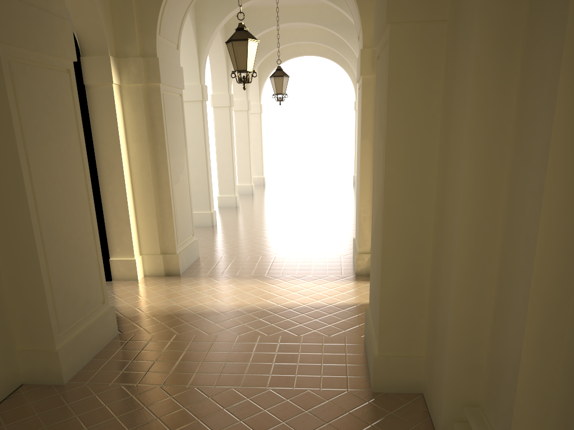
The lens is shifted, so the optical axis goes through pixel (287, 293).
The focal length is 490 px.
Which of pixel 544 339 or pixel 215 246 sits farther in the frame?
pixel 215 246

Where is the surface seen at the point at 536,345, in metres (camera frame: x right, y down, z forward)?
(1.62, 0.34, 3.19)

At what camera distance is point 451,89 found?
13.2ft

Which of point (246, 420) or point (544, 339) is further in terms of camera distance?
point (246, 420)

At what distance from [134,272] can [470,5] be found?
7.59 m

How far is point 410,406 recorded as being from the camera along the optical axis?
5032mm

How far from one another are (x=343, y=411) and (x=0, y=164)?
168 inches

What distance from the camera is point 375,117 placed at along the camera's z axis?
18.4 feet

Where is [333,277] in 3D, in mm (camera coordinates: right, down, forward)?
(902, -305, 9460)

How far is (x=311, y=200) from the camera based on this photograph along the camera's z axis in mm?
19690

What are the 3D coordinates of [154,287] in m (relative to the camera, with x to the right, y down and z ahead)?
(-2.47, -0.11, 9.13)

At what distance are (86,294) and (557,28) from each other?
5.57m

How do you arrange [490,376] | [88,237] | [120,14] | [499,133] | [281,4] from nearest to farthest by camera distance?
[499,133]
[490,376]
[88,237]
[120,14]
[281,4]

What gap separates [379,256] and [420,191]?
2.54 feet

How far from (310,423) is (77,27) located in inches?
300

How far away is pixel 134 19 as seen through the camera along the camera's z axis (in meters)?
8.45

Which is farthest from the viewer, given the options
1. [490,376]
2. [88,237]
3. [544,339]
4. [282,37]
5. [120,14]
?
[282,37]

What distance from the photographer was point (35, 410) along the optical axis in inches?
203

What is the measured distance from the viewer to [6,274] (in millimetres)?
5325

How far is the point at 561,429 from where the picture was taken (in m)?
3.20

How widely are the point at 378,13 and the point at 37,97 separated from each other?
364 cm

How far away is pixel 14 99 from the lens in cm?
487
